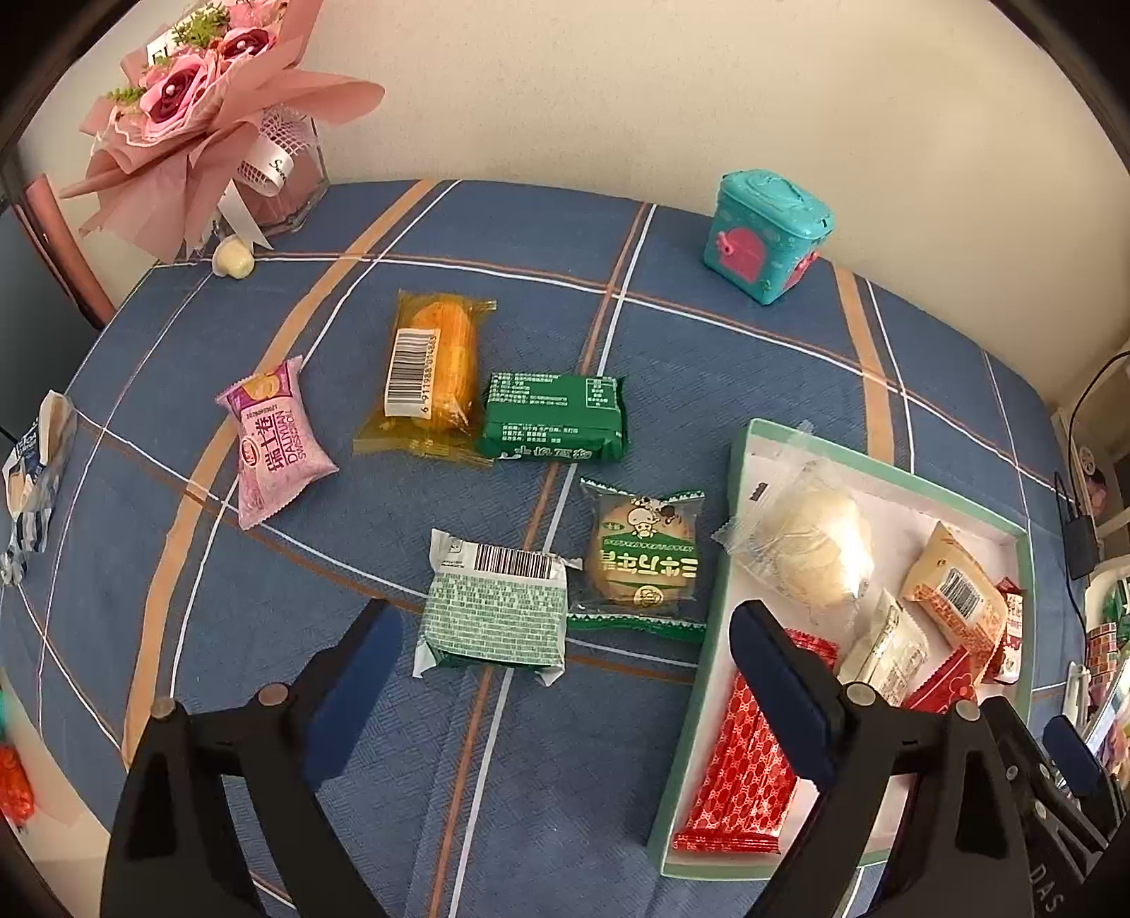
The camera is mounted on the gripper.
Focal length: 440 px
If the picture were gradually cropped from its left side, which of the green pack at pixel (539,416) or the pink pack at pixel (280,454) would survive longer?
the green pack
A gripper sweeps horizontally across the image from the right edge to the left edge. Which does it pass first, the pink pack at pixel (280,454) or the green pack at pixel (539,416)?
the green pack
